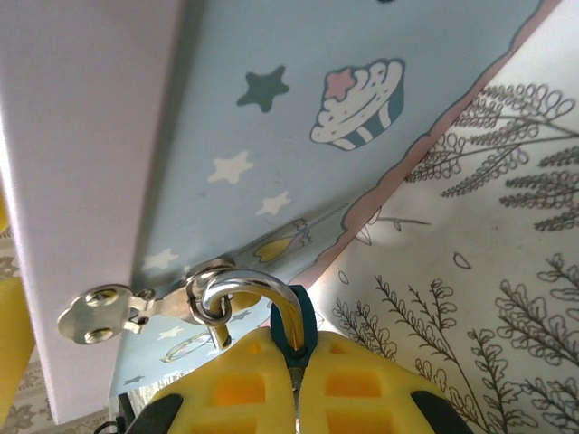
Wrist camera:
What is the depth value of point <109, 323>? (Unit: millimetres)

72 millimetres

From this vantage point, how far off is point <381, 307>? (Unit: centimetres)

9.3 centimetres

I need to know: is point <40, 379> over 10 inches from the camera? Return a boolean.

true

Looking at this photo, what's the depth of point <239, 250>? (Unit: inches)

3.0 inches

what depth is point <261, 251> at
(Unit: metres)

0.080 metres

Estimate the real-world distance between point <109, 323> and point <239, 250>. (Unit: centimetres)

3.0 centimetres

